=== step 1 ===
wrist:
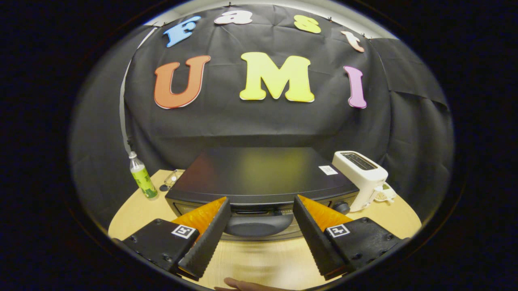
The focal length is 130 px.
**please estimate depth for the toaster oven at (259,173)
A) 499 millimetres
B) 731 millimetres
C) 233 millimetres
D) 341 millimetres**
C

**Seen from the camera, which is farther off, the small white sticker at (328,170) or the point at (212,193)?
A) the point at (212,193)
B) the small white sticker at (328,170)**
B

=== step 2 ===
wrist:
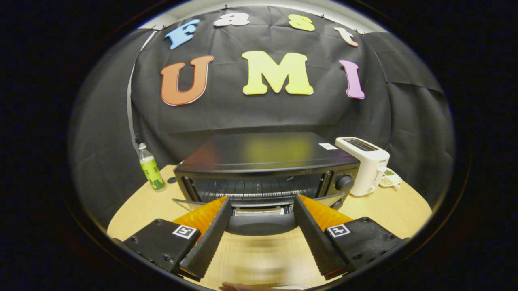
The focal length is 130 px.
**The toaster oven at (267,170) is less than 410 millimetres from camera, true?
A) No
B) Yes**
B

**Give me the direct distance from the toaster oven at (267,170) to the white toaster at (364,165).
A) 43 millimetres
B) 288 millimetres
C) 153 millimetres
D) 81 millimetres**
B

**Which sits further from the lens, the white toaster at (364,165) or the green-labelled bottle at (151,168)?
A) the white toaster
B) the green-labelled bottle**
B

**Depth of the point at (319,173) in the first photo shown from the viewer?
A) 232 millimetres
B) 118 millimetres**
A

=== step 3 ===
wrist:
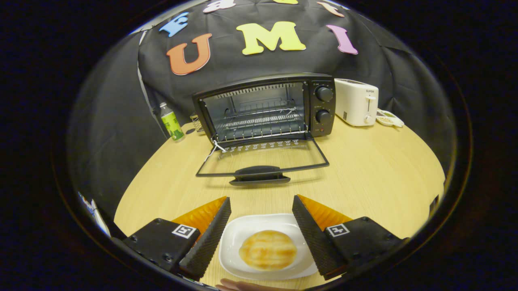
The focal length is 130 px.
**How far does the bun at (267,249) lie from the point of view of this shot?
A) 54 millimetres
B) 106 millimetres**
B

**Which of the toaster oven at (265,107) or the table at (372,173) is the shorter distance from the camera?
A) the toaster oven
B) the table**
B

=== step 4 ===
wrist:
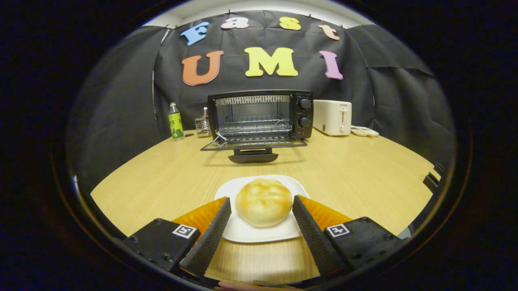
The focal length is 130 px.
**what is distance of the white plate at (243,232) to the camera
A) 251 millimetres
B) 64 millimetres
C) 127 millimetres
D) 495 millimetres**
C

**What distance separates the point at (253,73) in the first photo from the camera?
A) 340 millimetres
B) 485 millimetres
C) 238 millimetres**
B

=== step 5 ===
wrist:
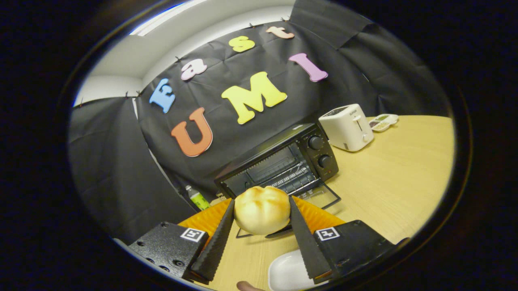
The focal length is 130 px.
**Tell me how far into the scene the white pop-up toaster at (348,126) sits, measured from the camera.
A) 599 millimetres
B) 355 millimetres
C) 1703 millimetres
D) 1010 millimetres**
B

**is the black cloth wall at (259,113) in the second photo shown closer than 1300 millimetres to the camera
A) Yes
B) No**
A

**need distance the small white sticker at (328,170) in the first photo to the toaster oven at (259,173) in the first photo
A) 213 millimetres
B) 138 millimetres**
B

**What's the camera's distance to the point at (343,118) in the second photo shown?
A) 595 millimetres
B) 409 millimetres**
A

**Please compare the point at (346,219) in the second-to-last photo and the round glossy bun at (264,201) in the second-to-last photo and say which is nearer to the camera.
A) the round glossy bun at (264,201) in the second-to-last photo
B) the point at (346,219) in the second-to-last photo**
B

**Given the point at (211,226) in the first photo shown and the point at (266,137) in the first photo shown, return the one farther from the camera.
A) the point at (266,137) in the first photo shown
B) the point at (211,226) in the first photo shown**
A

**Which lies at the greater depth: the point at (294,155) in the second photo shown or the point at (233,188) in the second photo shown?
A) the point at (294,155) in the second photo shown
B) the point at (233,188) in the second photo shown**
B

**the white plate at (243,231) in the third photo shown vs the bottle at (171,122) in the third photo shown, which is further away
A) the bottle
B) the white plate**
A

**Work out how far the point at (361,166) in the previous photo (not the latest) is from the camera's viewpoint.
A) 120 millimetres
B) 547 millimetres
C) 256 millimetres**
C

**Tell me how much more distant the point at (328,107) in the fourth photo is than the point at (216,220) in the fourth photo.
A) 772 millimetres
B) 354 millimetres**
B

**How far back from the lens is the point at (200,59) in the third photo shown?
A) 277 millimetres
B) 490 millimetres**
B

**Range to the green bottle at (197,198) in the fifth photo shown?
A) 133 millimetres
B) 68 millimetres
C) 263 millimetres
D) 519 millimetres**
D

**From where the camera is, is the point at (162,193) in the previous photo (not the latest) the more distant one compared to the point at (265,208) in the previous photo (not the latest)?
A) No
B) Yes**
B

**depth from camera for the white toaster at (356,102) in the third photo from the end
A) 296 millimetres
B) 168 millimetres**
A

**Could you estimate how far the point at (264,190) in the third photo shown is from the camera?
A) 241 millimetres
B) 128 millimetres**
A

